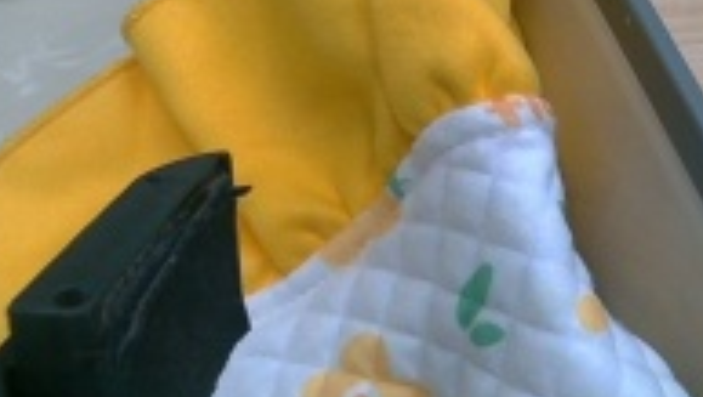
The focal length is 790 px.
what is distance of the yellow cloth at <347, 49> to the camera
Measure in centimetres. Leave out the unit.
15.9

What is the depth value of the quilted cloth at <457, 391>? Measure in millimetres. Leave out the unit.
148

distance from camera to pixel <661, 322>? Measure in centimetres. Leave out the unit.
16.3

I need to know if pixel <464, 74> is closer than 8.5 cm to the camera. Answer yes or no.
no

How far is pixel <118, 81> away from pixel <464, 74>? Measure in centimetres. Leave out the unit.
10.0

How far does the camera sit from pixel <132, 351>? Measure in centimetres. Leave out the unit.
7.2

